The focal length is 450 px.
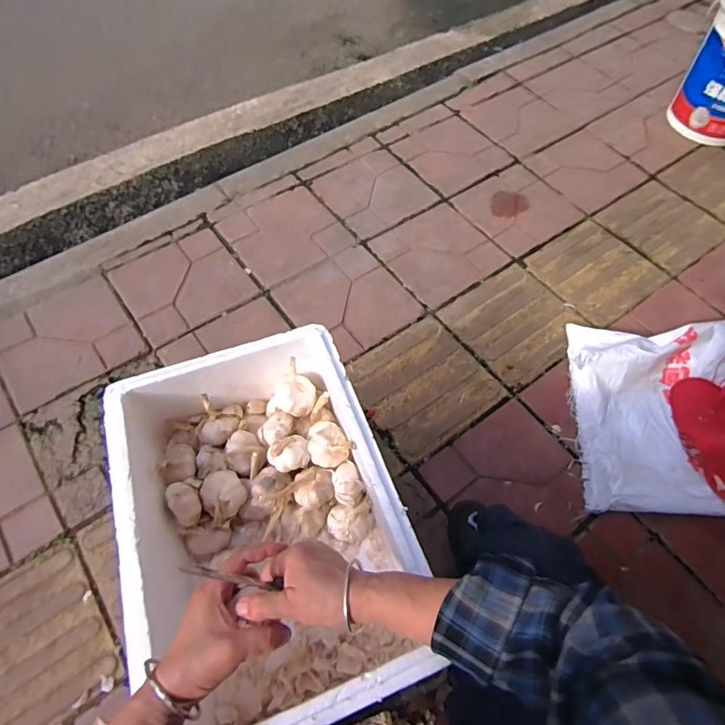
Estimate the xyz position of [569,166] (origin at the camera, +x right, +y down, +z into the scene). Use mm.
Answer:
(665, -614, 1429)

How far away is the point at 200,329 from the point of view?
46.72 inches

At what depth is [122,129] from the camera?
172.2 centimetres

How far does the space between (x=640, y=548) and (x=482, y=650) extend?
0.703 m

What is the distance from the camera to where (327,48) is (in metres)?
1.922

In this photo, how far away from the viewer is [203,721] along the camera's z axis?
48.0 centimetres

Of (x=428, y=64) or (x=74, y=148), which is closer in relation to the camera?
(x=74, y=148)

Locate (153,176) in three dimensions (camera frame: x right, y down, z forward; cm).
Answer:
(-66.7, -59.2, 158.3)

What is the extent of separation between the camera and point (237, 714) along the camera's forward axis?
486 mm

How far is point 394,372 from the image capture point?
1.077 m

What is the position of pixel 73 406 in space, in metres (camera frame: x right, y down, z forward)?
(-0.661, 0.110, 1.092)

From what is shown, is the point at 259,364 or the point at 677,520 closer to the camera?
the point at 259,364

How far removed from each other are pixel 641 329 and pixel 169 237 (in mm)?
1298

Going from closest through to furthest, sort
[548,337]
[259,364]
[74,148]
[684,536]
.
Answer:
[259,364] → [684,536] → [548,337] → [74,148]

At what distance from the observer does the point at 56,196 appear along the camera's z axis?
154.2cm

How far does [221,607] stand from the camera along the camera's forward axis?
386 millimetres

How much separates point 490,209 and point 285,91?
37.81 inches

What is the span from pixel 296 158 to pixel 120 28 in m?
1.122

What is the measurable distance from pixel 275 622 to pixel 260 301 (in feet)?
3.062

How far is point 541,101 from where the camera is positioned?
5.289ft

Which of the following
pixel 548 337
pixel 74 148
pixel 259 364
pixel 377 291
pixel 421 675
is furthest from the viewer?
pixel 74 148

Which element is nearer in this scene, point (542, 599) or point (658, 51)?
point (542, 599)

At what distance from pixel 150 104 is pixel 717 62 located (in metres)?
1.866
